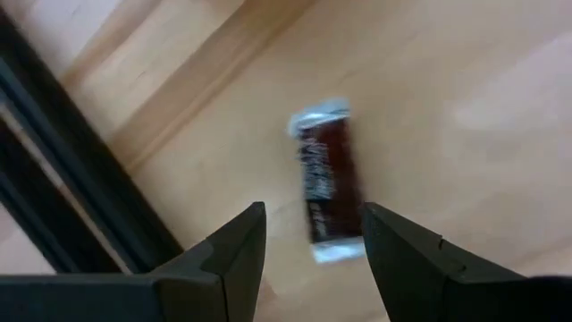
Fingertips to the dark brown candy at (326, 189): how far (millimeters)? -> 21
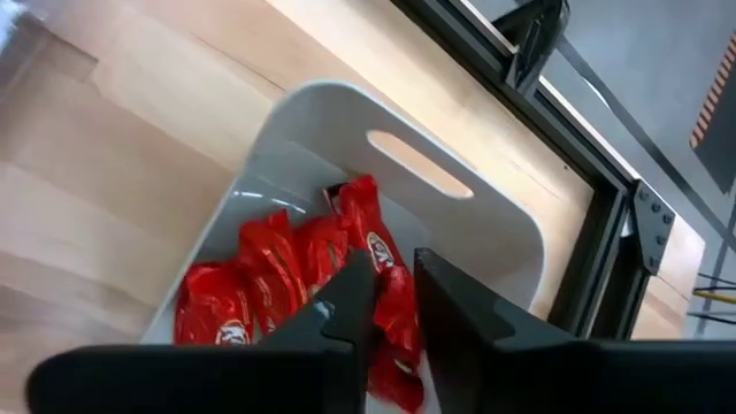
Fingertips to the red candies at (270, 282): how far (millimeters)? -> 89
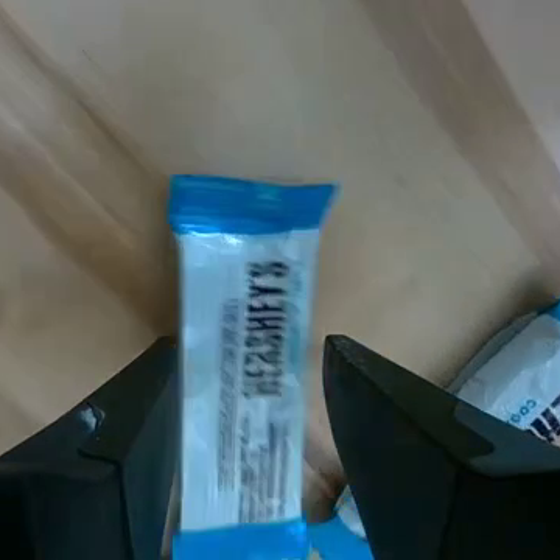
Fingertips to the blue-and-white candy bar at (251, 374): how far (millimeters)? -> 4
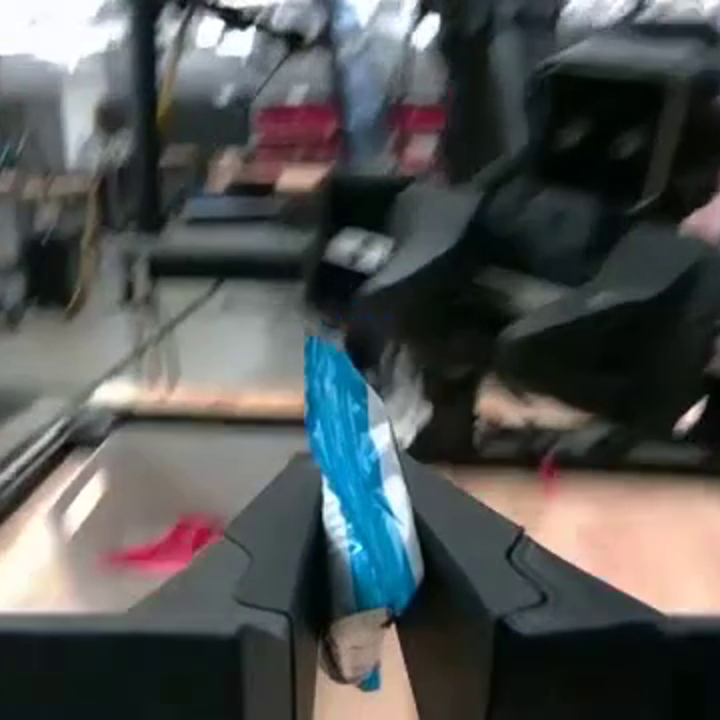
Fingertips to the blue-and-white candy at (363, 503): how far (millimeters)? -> 32
